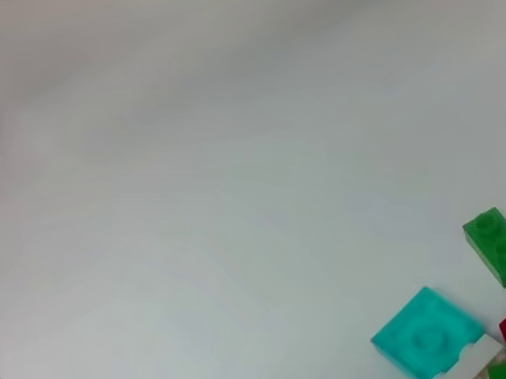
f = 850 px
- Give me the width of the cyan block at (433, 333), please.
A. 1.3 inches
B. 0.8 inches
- A.
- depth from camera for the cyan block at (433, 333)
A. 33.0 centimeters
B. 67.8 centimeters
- A.
